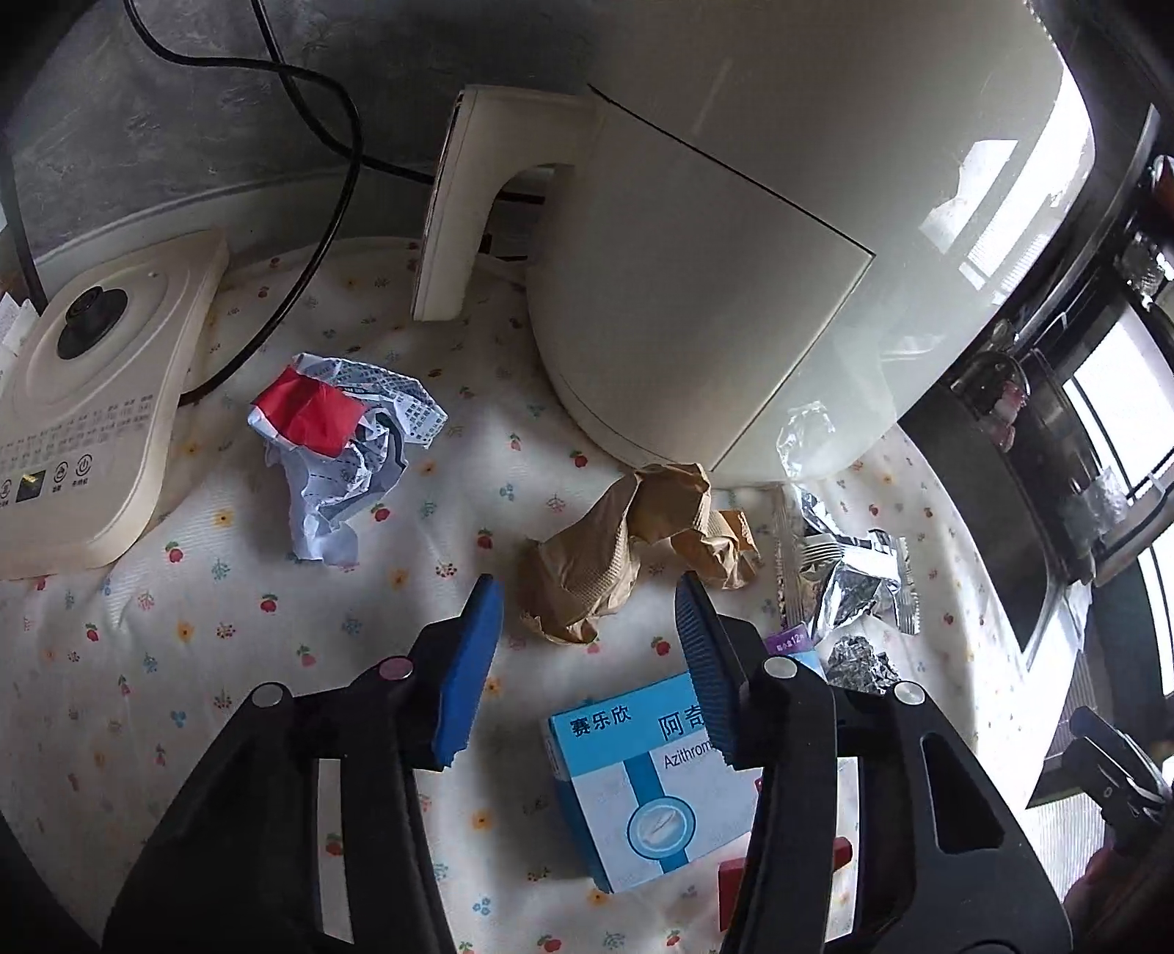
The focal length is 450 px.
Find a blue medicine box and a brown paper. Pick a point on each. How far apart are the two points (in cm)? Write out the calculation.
Blue medicine box: at (650, 796), depth ≈ 10.7 cm
Brown paper: at (577, 577), depth ≈ 13.6 cm
Gap across the image ≈ 6.8 cm
Depth gap = 13.6 - 10.7 = 2.9 cm
Total distance = sqrt(gap across the image^2 + depth gap^2) = sqrt(6.8^2 + 2.9^2) = 7.4 cm
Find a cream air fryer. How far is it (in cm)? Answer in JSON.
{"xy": [797, 203], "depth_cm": 9.4}
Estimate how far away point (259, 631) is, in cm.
11.7
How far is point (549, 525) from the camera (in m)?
0.175
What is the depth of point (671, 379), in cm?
15.2
